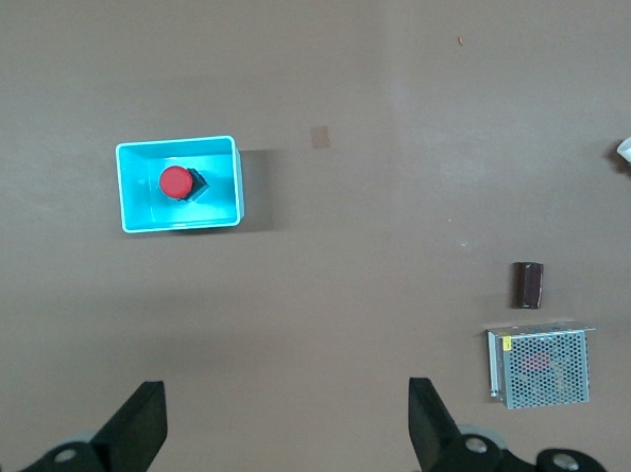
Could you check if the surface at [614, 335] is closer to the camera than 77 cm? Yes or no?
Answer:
yes
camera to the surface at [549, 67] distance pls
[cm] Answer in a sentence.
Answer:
That's 55 cm.
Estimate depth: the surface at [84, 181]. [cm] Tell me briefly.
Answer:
57 cm from the camera.
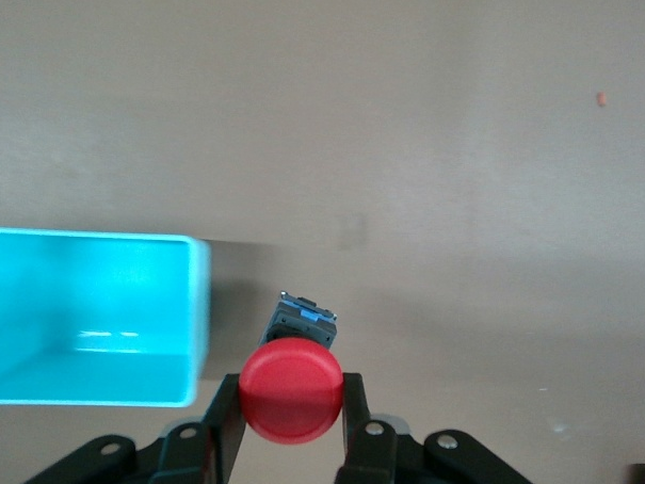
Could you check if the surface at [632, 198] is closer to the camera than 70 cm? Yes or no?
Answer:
yes
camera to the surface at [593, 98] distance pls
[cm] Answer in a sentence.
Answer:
That's 33 cm.
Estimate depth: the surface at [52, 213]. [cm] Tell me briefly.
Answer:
31 cm from the camera.
